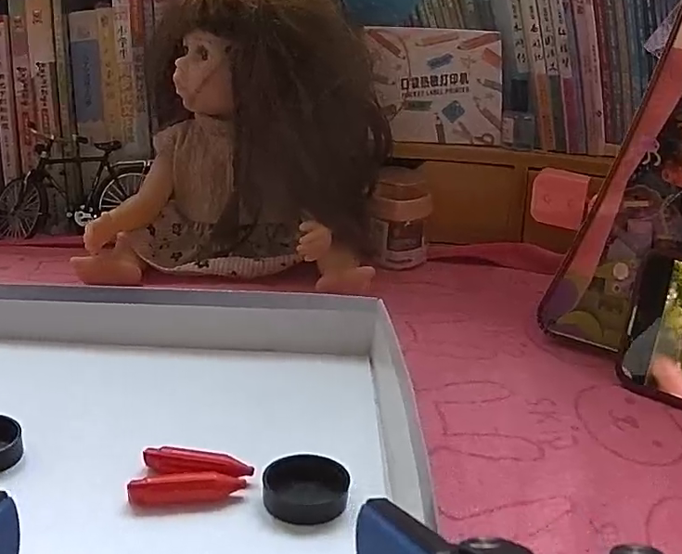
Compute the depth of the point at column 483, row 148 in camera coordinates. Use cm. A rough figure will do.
Approximately 57 cm.

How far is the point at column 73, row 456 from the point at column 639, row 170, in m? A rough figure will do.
Approximately 0.34 m.

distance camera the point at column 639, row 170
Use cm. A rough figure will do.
Approximately 38 cm.

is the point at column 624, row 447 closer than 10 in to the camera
No.

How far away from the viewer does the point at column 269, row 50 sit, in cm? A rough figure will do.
Approximately 44 cm.

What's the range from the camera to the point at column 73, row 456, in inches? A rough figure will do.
Approximately 11 in.

